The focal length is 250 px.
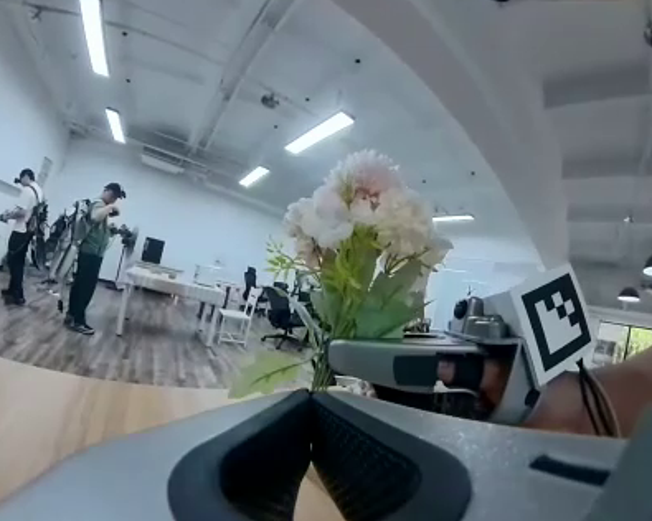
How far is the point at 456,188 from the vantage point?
458.4 centimetres

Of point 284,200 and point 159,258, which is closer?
point 159,258

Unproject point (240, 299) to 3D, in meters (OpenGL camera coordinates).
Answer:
(-1.721, -0.777, -4.779)

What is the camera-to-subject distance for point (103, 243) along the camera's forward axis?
2.027m

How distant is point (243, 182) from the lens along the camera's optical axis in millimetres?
4265

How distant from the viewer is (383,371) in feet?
0.475

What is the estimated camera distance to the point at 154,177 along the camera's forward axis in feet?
14.441

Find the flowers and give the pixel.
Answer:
(365, 225)

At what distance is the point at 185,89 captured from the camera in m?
2.818

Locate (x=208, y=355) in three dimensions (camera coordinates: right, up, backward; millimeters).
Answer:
(-1270, -1035, -2425)

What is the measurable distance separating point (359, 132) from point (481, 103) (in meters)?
2.908

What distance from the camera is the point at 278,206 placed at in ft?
18.523

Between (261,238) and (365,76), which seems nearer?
(365,76)

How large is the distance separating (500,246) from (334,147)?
12.522ft

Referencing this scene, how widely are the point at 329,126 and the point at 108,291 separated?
4.527m

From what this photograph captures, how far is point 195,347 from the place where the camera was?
8.335 ft

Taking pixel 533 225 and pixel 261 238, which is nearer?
pixel 533 225

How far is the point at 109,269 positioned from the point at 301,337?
13.281 feet
